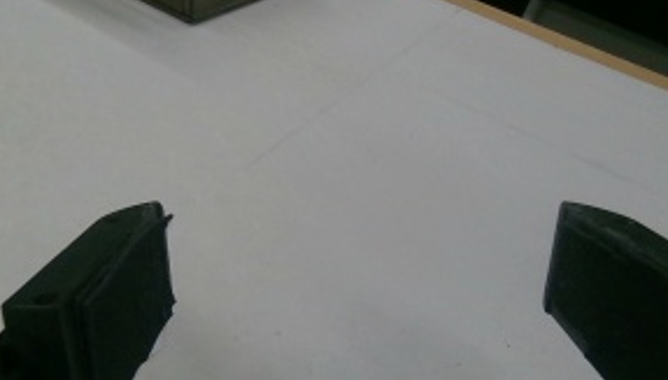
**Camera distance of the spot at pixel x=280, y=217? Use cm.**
19.9 cm

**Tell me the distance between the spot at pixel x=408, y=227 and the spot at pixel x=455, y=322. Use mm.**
47 mm

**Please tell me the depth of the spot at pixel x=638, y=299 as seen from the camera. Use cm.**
7.8 cm

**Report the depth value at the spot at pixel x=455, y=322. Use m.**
0.179 m

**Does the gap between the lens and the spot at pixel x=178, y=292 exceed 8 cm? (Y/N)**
Y

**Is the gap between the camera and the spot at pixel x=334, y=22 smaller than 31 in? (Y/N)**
Y

